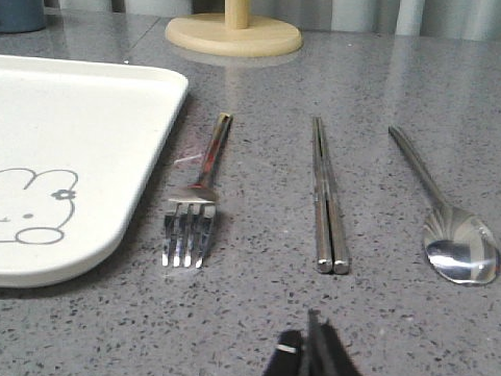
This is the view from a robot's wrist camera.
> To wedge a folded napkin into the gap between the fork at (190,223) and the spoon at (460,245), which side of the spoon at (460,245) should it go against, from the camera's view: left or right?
Left
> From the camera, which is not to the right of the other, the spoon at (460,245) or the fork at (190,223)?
The fork
